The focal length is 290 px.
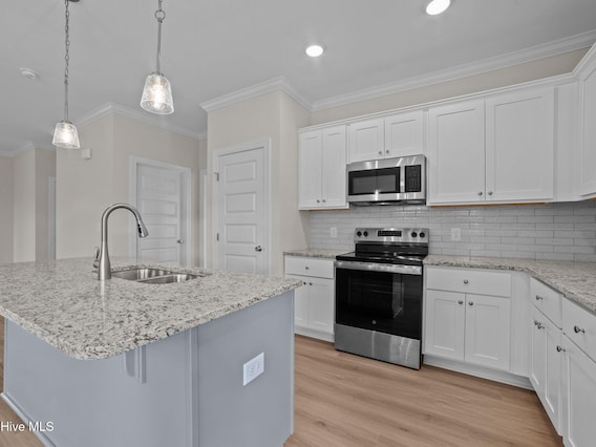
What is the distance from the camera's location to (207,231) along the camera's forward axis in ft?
11.9

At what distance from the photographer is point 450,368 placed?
7.86 feet

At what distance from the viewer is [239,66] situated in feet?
9.12

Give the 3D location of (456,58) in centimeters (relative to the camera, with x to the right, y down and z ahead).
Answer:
(143, -148, 263)

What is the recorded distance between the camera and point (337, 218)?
3410 mm

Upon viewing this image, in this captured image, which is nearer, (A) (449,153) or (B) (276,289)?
(B) (276,289)

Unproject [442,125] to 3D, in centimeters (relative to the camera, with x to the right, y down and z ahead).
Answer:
(128, -87, 260)

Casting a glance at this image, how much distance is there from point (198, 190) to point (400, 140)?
10.9 ft

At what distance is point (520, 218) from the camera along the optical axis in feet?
8.38

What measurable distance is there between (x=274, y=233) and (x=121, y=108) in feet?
8.54

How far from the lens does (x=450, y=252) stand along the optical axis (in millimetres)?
2809

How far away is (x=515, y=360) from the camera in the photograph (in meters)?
2.10

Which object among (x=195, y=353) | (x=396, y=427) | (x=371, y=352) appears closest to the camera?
(x=195, y=353)

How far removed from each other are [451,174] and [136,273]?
2625mm

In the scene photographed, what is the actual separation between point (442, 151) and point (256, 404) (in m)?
2.45

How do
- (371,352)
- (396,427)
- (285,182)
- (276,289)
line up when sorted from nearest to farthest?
(276,289)
(396,427)
(371,352)
(285,182)

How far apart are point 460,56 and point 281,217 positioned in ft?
7.21

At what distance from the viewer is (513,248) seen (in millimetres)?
2574

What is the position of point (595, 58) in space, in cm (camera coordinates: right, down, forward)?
(188, -104, 186)

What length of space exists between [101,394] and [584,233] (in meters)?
3.32

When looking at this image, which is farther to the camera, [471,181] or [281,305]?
[471,181]

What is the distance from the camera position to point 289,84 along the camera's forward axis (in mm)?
3085

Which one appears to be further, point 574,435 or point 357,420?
point 357,420
